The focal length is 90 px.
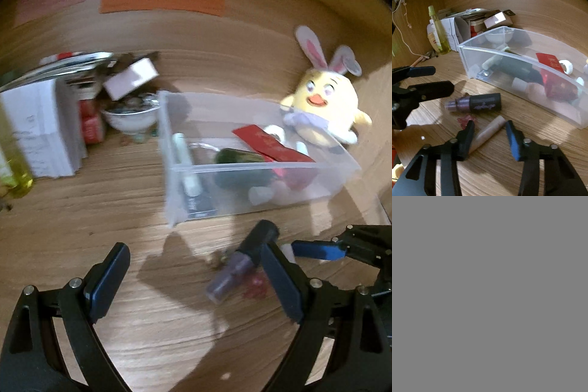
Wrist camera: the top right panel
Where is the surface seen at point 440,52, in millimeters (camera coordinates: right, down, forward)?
(-198, -185, 303)

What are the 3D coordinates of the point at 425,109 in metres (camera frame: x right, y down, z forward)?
(-0.135, 0.022, 0.159)

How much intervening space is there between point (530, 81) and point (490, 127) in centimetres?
8.0

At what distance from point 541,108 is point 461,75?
0.179 metres

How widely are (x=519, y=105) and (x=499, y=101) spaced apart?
0.139 ft

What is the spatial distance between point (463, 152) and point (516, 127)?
85 millimetres

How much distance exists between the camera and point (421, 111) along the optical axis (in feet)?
0.511

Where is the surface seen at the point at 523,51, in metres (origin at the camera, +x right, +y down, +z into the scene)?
(0.094, -0.133, 0.228)

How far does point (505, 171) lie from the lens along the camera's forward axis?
0.292 ft

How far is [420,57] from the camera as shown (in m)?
0.313

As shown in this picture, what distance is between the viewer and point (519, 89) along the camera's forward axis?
139 millimetres

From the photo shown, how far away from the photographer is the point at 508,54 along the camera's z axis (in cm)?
9.8

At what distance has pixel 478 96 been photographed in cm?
13.3

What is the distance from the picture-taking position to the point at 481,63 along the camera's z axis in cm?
14.0

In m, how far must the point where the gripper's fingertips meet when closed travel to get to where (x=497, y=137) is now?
0.020

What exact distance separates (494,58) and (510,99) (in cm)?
7.2

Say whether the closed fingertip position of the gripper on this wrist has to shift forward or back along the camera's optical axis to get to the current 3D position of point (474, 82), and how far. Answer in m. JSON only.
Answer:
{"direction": "forward", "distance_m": 0.057}

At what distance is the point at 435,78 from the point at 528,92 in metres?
0.227

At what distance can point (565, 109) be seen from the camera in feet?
0.334

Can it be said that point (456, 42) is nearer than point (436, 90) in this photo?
No

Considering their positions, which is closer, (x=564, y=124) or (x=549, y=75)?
(x=549, y=75)

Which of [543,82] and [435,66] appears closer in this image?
[543,82]

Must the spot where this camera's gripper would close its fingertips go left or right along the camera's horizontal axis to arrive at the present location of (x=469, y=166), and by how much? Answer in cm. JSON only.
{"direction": "left", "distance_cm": 2.7}

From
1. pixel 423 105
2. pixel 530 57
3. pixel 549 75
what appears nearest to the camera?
pixel 549 75

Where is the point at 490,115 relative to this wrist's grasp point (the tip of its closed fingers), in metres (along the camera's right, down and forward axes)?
(0.000, -0.012, 0.011)

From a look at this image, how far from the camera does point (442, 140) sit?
119 millimetres

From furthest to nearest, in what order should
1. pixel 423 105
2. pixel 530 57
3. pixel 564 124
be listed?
pixel 530 57 → pixel 423 105 → pixel 564 124
